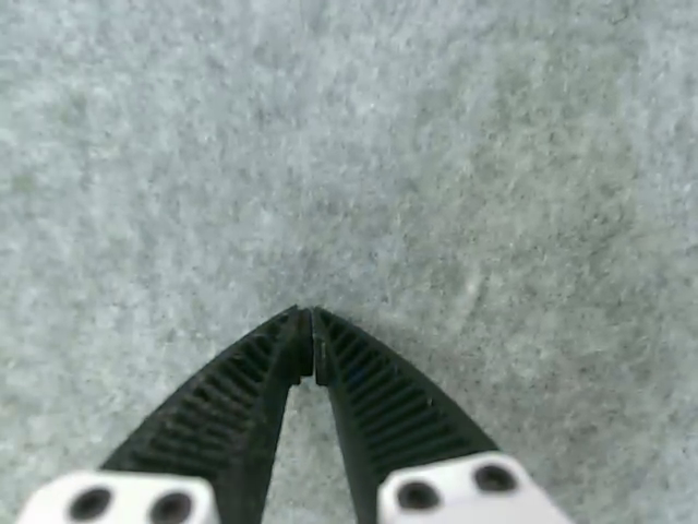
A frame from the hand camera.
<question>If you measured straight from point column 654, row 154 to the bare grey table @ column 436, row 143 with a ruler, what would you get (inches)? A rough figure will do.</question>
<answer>2in</answer>
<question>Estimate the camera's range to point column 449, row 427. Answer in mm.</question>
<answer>90mm</answer>
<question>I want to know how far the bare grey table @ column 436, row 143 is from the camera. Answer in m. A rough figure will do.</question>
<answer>0.12m</answer>
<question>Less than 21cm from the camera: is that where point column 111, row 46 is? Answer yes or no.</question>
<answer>yes</answer>
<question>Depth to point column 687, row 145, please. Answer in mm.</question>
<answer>129mm</answer>
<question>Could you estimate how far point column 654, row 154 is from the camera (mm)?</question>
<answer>128mm</answer>
